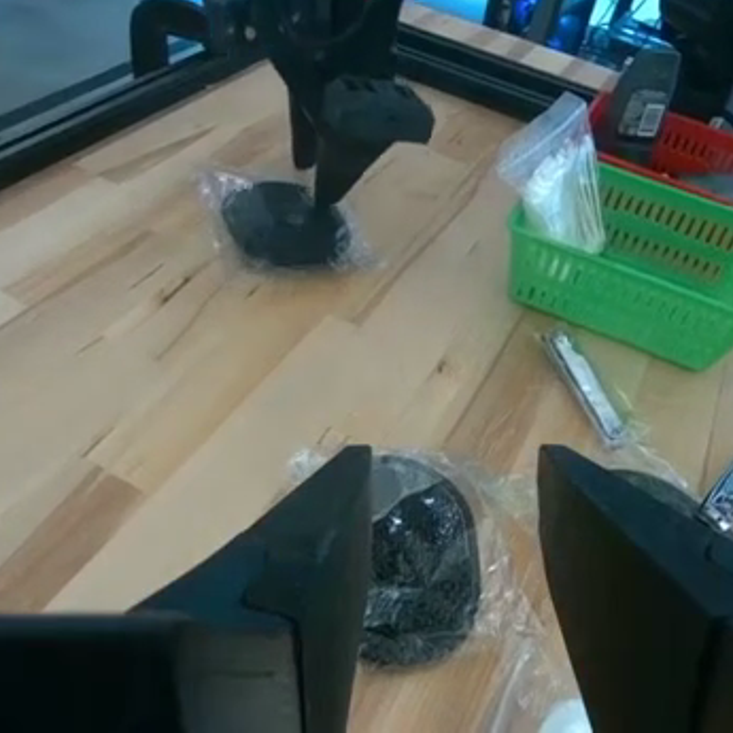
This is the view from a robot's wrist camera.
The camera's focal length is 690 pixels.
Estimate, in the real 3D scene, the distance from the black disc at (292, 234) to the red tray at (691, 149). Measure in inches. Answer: About 12 inches.
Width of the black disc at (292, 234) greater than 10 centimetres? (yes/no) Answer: No.
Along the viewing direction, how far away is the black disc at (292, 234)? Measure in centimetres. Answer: About 43 centimetres.
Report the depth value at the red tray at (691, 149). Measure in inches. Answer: About 20 inches.
